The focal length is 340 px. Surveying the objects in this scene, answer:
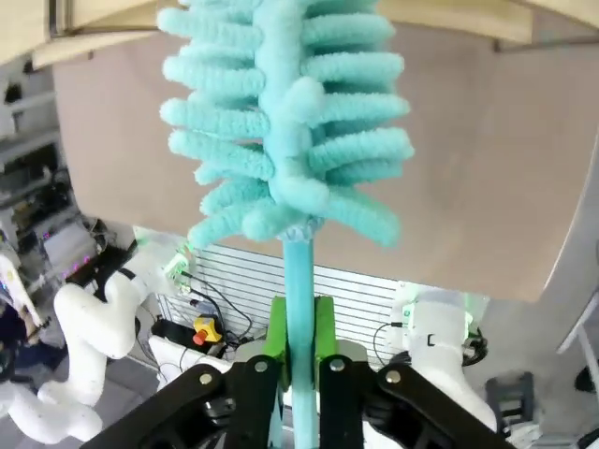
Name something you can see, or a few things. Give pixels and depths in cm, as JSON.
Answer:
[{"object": "teal duster", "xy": [285, 122], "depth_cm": 9.0}, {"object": "shelves", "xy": [469, 18], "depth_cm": 26.1}]

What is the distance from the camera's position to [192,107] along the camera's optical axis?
0.099m

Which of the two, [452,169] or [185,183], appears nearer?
[452,169]

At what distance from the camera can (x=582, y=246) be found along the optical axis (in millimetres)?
1184

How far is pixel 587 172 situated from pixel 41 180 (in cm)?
253.1

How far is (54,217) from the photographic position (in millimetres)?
1901

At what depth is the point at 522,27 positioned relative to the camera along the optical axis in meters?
0.243

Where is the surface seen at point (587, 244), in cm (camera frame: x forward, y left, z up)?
(116.8, -133.9, -6.4)

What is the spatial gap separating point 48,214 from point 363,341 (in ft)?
7.179

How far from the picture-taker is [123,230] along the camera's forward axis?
7.273 feet

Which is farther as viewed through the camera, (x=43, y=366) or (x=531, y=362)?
(x=43, y=366)

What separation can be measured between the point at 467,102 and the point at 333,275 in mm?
541

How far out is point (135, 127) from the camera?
661 millimetres

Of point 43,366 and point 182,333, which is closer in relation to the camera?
point 182,333

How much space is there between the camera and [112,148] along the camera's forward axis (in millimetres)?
710

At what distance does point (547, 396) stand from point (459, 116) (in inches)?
88.52

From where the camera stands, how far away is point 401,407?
0.086 meters

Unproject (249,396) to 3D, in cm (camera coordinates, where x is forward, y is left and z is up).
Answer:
(9.0, 1.4, -4.8)
